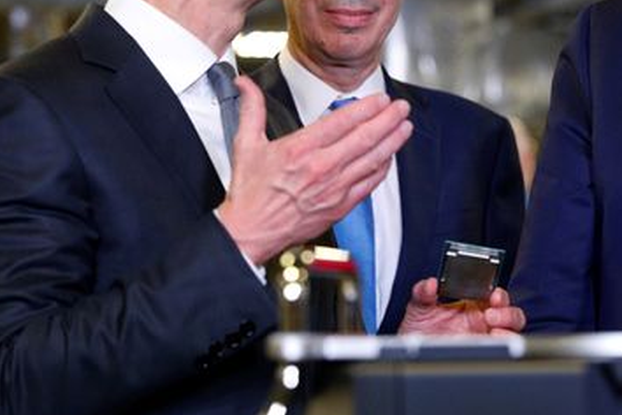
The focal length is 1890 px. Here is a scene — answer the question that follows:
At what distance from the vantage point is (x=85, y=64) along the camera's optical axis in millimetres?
2357

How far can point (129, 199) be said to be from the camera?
229 centimetres

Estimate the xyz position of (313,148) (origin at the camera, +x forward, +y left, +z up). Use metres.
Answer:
(2.03, 0.00, 0.06)

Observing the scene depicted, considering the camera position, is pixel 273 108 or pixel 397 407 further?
pixel 273 108

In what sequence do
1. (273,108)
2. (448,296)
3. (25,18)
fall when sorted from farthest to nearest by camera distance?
(25,18), (273,108), (448,296)

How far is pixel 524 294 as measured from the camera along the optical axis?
2.65 m

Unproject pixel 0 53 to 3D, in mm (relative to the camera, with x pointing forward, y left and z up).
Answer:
(18697, 3062, 1520)

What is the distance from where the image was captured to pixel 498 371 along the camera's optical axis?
1.56 meters

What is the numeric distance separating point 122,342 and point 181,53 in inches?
18.2

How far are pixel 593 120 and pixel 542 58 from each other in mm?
13478

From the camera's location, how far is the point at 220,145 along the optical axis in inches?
95.5

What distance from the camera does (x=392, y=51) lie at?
9.36m

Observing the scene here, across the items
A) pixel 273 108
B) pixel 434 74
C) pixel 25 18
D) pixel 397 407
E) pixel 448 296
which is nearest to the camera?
pixel 397 407

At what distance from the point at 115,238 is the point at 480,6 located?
25.4ft

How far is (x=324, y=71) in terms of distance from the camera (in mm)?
3589

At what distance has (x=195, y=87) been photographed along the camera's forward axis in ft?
7.97

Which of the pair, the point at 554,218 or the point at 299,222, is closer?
the point at 299,222

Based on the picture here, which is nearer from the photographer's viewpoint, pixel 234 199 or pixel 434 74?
pixel 234 199

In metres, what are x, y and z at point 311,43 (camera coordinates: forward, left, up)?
(3.57, 0.00, 0.31)

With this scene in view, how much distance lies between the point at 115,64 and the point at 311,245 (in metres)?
0.35

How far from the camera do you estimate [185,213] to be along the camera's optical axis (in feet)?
7.58

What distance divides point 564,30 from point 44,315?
1430 cm

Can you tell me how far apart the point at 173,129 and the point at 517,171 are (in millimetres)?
1384
